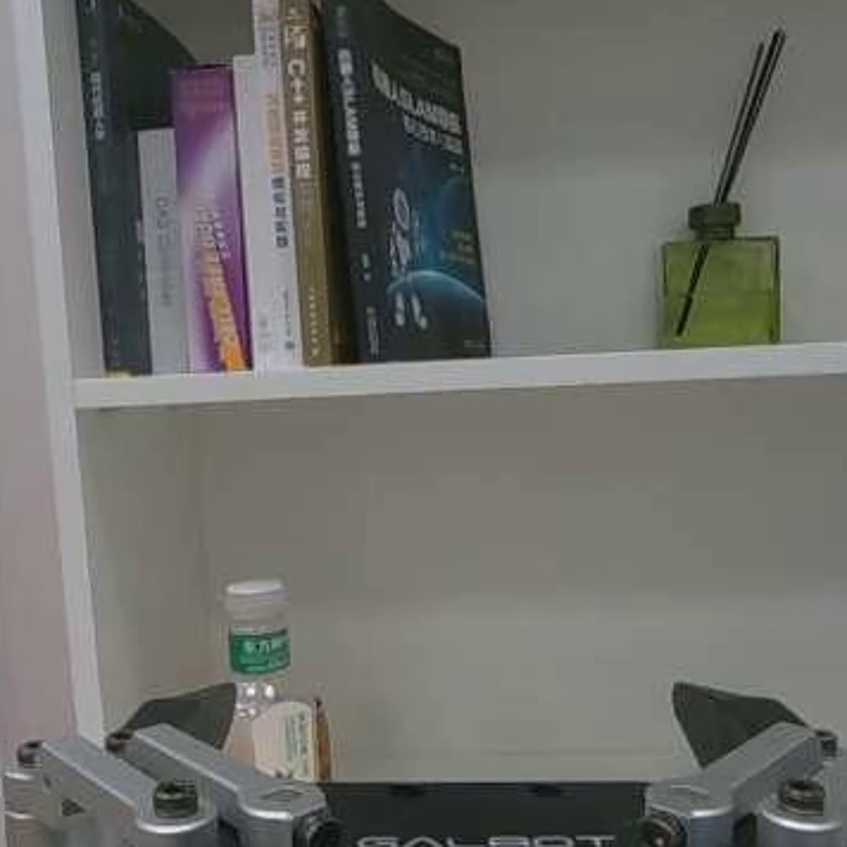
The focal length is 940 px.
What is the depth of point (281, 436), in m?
0.82
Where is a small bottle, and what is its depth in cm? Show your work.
Pixel: (724, 305)
Opposite edges: (664, 274), (779, 274)
Apparent size = 779 - 664 = 115 px
Actual size ~ 8.9 cm
Distance from the camera = focal length * actual size / apparent size = 940 * 8.9 / 115 = 72.7 cm
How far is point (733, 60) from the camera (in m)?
0.76
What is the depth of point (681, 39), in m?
0.76
